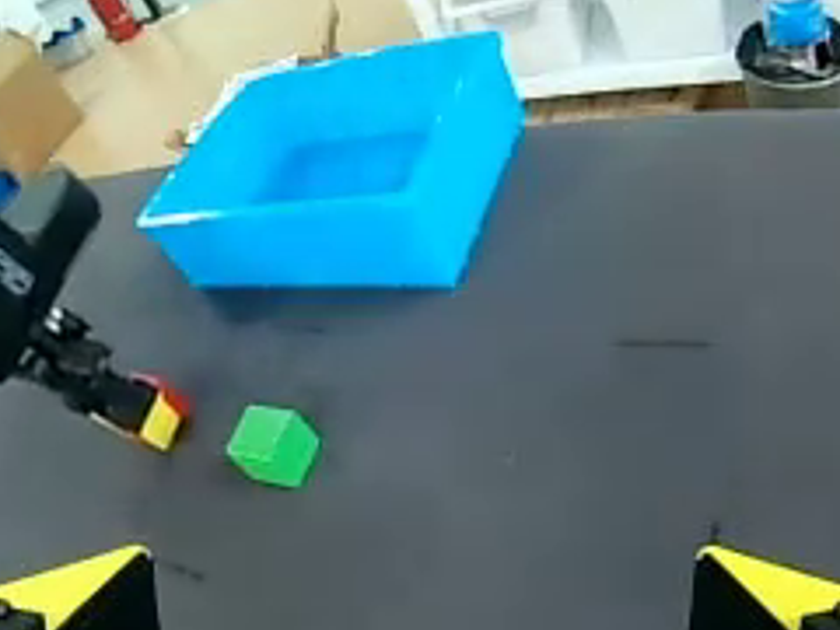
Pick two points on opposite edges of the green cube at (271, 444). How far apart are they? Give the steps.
Actual span ≈ 4.4 cm
Endpoints: (236, 429), (317, 463)
Span in the image = √((317 − 236)² + (463 − 429)²) = 88 px
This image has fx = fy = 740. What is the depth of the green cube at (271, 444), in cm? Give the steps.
Depth = focal length × actual span / span in the image = 740 × 4.4 / 88 = 37.0 cm
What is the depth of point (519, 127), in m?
0.489
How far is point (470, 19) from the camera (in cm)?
157.2
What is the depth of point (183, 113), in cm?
264.1
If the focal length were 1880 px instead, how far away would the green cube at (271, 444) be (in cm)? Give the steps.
Depth = focal length × actual span / span in the image = 1880 × 4.4 / 88 = 94.0 cm
